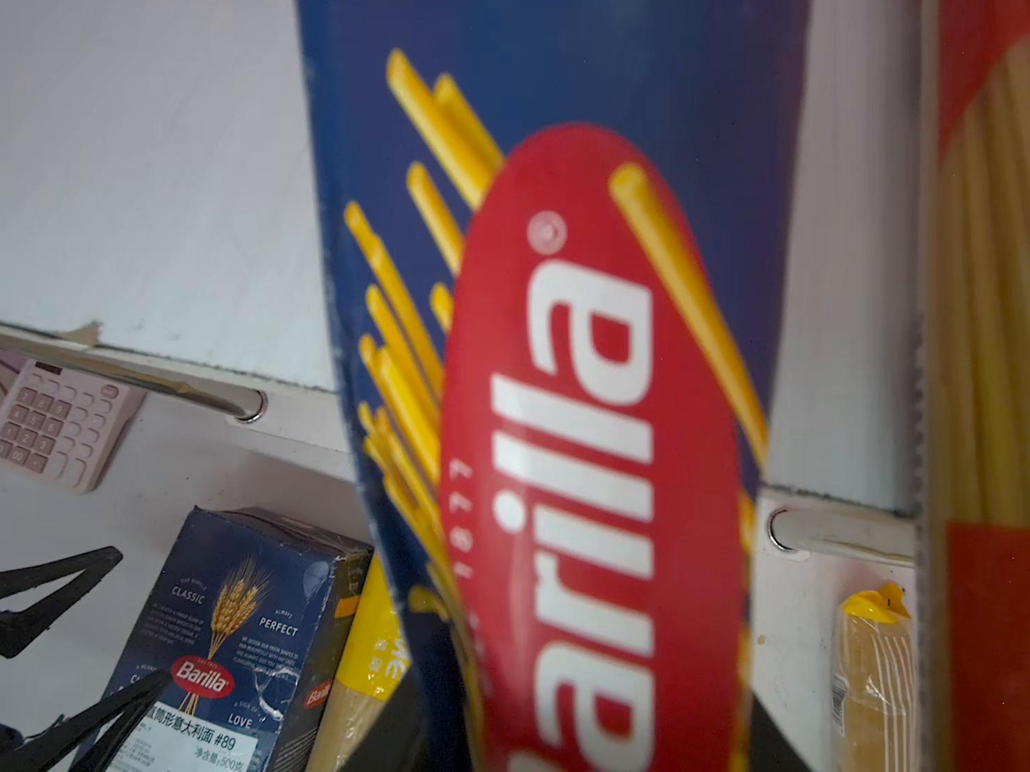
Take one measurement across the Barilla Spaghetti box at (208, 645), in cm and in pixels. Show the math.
True size ≈ 15.3 cm
Opposite edges: (136, 623), (331, 685)
Size in pixels = √((331 − 136)² + (685 − 623)²) = 205 px
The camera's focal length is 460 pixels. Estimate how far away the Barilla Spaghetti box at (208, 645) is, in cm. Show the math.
Depth = focal length × true size / size in pixels = 460 × 15.3 / 205 = 34.3 cm
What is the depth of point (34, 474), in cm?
45.5
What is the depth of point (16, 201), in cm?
13.3
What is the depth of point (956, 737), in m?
0.078
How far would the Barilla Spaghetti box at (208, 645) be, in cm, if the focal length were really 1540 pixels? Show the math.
Depth = focal length × true size / size in pixels = 1540 × 15.3 / 205 = 114.9 cm
